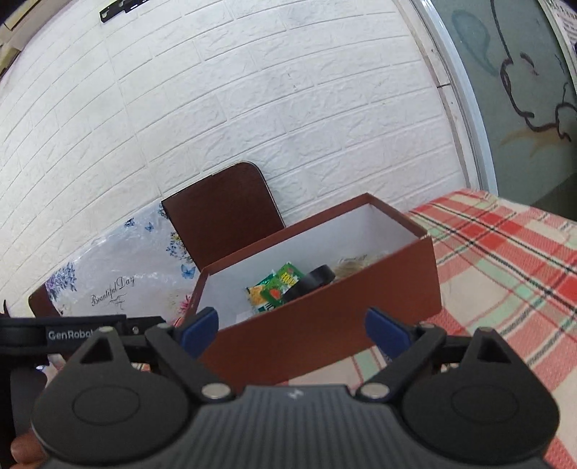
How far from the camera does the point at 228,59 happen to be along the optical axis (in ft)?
1.37

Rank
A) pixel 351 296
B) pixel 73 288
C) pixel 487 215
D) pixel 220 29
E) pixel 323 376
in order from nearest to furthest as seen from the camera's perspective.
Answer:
pixel 351 296 < pixel 323 376 < pixel 487 215 < pixel 220 29 < pixel 73 288

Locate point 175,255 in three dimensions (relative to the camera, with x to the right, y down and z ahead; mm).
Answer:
(-241, 12, 501)

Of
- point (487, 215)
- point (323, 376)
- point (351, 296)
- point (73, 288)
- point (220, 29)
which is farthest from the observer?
point (73, 288)

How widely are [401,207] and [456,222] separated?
177mm

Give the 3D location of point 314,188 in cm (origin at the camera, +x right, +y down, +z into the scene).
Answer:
(3.7, -12.1, 52.0)

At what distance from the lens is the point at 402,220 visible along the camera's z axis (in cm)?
27.2

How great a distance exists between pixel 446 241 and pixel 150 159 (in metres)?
0.55

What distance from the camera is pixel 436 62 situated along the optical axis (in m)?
0.44

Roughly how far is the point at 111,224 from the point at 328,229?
18.03 inches

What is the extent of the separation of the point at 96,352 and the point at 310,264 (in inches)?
13.67

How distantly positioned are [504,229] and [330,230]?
0.878 ft

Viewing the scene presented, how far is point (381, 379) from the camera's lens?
0.200 feet

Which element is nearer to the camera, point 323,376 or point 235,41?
point 323,376

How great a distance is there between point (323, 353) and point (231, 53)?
0.54 m

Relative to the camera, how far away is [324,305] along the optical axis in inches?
9.01

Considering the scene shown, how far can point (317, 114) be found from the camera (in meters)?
0.48

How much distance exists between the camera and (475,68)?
1.454 feet

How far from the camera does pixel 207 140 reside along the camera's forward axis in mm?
465

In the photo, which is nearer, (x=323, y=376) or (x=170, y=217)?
(x=323, y=376)

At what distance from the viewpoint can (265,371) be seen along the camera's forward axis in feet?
0.85

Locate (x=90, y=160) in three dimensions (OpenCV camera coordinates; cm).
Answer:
(-44.4, -19.5, 43.3)

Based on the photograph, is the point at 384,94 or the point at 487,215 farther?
the point at 384,94
